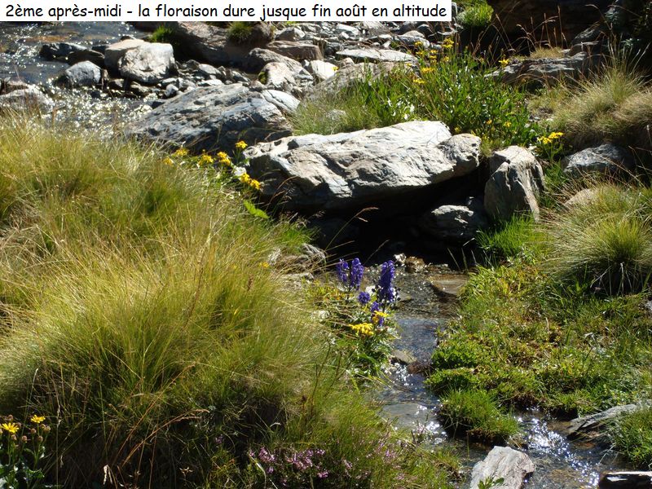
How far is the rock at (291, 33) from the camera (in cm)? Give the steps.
Edge pixels: (275, 33), (305, 35)
Actual size: about 15.2 cm
Size in pixels = sqrt((305 - 275)^2 + (35 - 33)^2) = 30 px
Focal length: about 1780 px
Distance = focal length * actual size / size in pixels = 1780 * 15.2 / 30 = 901.9 cm
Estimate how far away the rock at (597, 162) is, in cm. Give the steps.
Edge pixels: (562, 167), (633, 163)
Actual size: about 26.9 cm
Size in pixels = sqrt((633 - 562)^2 + (167 - 163)^2) = 71 px
Distance = focal length * actual size / size in pixels = 1780 * 26.9 / 71 = 674.4 cm
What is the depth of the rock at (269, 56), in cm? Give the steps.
Edge pixels: (243, 65), (302, 66)
Actual size: about 27.7 cm
Size in pixels = sqrt((302 - 243)^2 + (66 - 65)^2) = 59 px
Distance = focal length * actual size / size in pixels = 1780 * 27.7 / 59 = 835.7 cm
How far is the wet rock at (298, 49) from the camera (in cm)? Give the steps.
Edge pixels: (266, 48), (321, 51)
Actual size: about 28.9 cm
Size in pixels = sqrt((321 - 266)^2 + (51 - 48)^2) = 55 px
Distance = focal length * actual size / size in pixels = 1780 * 28.9 / 55 = 935.3 cm
